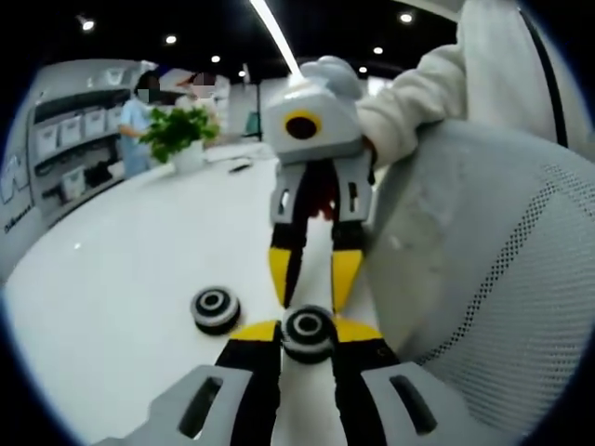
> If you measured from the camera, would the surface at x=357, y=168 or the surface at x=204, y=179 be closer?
That's the surface at x=357, y=168.
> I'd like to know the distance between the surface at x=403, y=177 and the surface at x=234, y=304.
Best guess: 0.253 metres.
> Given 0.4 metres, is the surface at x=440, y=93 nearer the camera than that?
Yes
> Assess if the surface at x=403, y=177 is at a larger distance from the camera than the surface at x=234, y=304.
Yes
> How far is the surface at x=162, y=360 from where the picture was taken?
0.100 metres.
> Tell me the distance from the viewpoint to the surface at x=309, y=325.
Looks like 0.126 metres.
